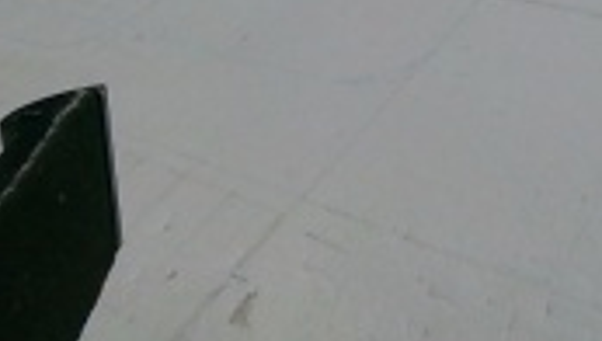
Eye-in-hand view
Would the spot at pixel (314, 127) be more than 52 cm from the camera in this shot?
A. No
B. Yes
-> A.
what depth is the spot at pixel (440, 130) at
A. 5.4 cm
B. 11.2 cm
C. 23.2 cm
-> C.
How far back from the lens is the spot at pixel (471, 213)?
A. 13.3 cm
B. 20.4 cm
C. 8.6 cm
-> B.
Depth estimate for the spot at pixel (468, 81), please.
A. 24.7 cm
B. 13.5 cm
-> A.
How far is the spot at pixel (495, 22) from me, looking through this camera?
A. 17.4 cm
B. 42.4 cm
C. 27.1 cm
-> C.
